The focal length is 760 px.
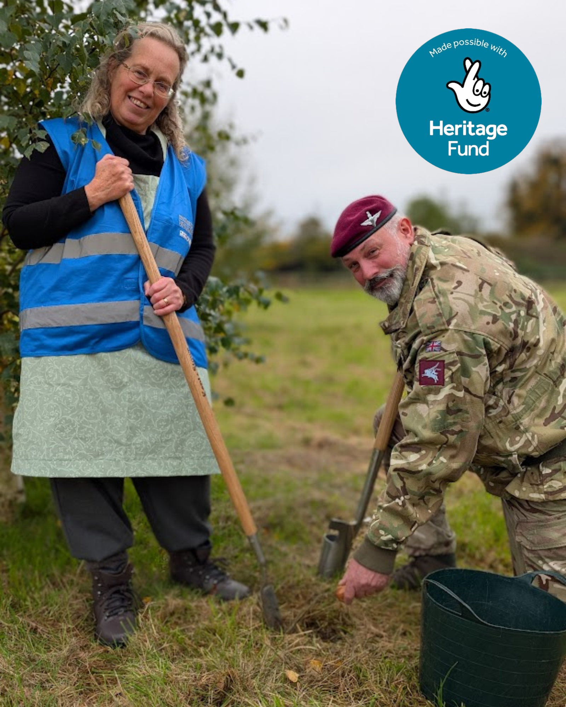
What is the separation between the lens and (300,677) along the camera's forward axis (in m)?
2.98

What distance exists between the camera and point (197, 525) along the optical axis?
358 centimetres

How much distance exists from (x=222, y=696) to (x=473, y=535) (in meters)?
2.10

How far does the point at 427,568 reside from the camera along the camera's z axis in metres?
3.86

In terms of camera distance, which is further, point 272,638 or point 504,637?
point 272,638

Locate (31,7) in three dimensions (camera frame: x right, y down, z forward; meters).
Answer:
(-1.24, -1.71, 3.77)

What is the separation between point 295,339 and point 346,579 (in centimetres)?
1338

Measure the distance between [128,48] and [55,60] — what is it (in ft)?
1.05

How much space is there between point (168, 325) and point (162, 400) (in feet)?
1.13

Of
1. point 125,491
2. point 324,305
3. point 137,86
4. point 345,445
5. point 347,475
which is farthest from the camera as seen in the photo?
point 324,305

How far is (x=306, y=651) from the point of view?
125 inches

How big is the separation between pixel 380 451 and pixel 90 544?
1.37 meters

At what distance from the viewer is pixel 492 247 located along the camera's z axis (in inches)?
134

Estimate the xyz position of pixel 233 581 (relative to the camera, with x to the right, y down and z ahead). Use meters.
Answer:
(-0.24, 1.11, 3.72)

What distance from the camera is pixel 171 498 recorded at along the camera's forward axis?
347 centimetres

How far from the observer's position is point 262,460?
6133 millimetres

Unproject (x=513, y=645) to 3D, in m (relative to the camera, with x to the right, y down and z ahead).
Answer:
(0.76, 0.96, 2.51)

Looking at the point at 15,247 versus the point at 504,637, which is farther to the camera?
the point at 15,247

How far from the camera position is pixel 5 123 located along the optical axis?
10.3 ft

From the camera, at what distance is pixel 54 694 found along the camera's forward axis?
282 cm

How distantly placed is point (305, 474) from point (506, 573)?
6.89 ft

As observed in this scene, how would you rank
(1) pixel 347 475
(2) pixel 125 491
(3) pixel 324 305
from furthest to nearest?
1. (3) pixel 324 305
2. (1) pixel 347 475
3. (2) pixel 125 491

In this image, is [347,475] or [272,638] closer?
[272,638]
